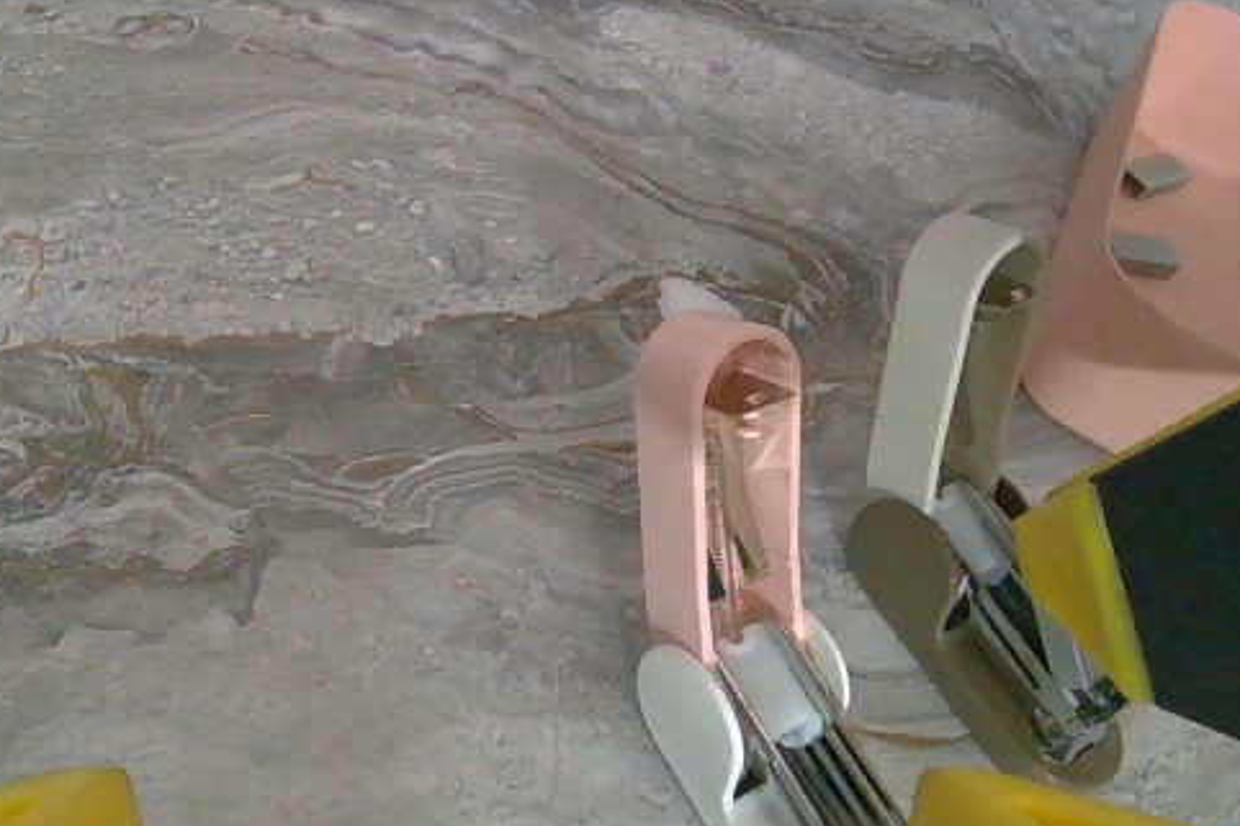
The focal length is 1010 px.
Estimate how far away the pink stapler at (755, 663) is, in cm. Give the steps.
Actual span ≈ 3.4 cm
Edge pixels: (640, 690), (833, 646)
Span in pixels = √((833 - 640)² + (690 - 646)²) = 198 px
Depth = focal length · actual span / span in pixels = 1010 · 3.4 / 198 = 17.3 cm
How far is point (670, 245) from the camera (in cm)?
26.3
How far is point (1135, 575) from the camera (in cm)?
14.5
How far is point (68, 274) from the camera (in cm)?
21.4
